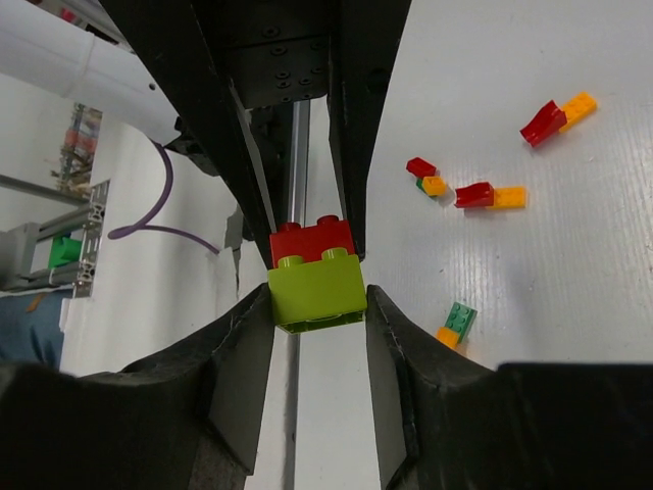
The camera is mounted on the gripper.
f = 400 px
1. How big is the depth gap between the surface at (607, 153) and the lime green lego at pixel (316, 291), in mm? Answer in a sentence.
Seen from the camera, the surface at (607, 153) lies further off than the lime green lego at pixel (316, 291) by about 175 millimeters.
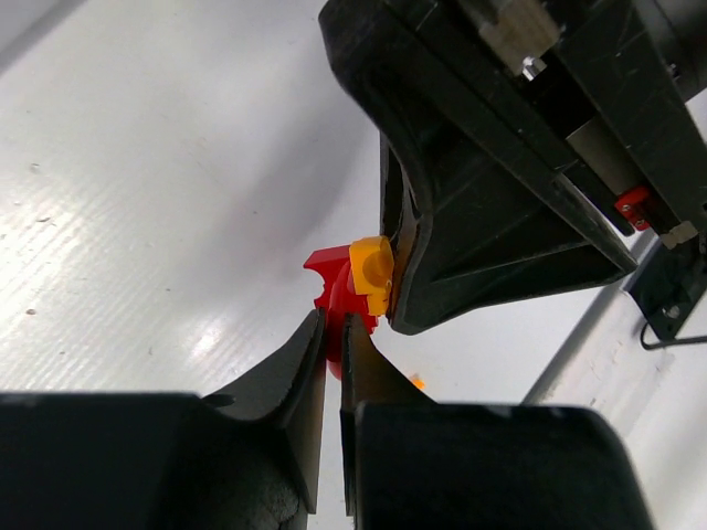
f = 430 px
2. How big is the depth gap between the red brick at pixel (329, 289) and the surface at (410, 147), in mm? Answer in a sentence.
Seen from the camera, the red brick at pixel (329, 289) lies further off than the surface at (410, 147) by about 76 millimeters.
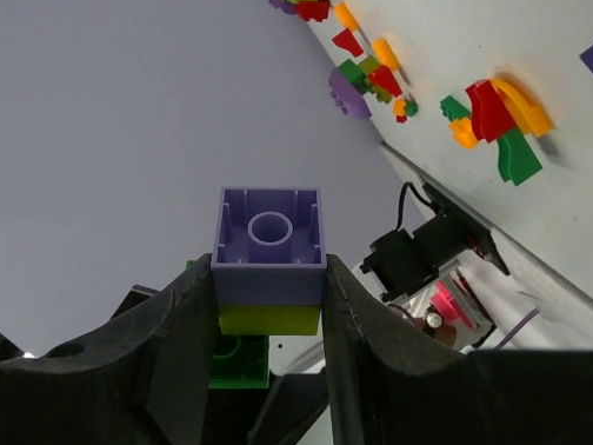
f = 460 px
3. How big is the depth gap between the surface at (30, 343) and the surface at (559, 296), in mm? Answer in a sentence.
Seen from the camera, the surface at (30, 343) lies further off than the surface at (559, 296) by about 516 millimeters.
